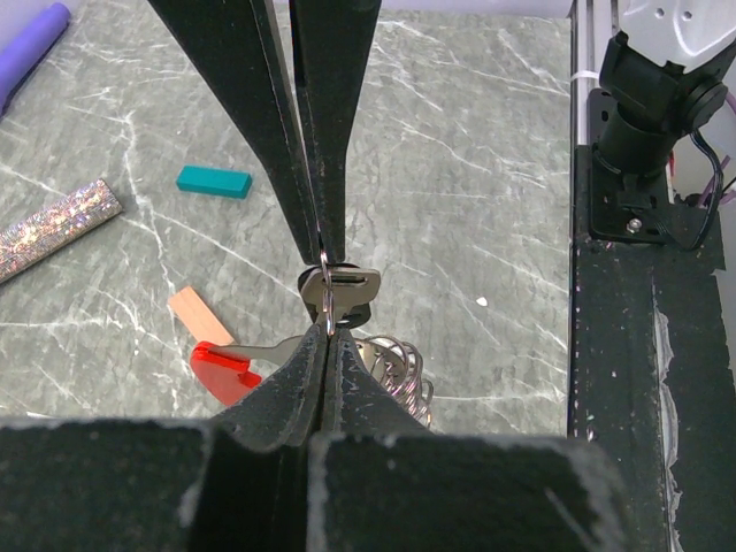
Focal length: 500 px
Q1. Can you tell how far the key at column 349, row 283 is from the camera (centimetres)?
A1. 14.9

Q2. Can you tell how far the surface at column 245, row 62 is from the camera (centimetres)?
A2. 9.4

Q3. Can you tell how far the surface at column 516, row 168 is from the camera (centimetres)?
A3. 51.2

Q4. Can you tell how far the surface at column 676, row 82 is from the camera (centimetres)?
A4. 36.9

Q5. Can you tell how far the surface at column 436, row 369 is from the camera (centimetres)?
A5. 40.6

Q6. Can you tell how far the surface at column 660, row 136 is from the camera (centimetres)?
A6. 43.3

